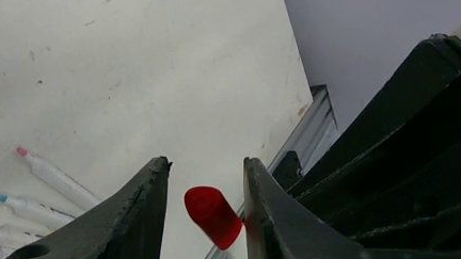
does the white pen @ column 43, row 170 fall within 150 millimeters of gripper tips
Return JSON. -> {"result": false}
